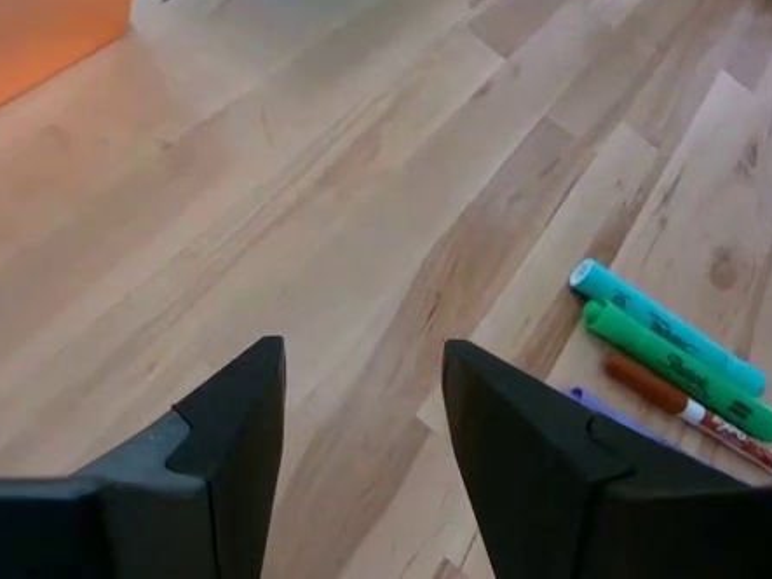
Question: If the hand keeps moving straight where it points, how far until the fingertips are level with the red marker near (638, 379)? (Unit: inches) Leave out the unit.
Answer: 6.5

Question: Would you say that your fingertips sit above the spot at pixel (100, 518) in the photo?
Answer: yes

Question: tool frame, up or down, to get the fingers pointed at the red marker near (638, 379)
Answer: down

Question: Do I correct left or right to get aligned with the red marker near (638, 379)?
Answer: right

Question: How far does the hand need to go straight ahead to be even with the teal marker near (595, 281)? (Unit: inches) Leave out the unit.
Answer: 7.7

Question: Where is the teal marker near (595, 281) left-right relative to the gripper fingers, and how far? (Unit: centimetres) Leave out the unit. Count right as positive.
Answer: 14.0

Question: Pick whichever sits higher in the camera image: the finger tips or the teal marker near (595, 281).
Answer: the teal marker near (595, 281)

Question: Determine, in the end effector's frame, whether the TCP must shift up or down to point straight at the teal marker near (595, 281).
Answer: down

